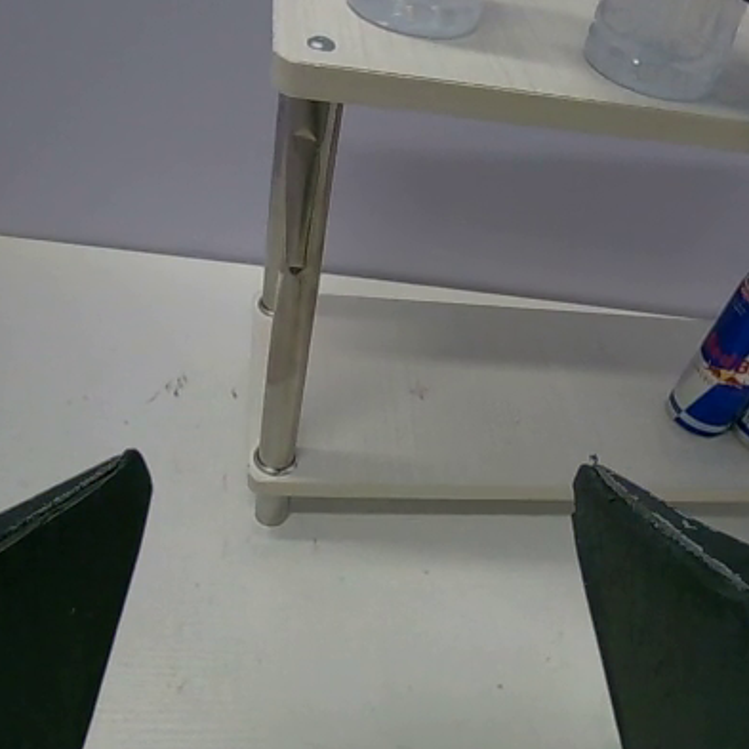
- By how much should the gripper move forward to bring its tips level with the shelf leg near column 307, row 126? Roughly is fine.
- About 9 in
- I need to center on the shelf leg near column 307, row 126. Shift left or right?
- Left
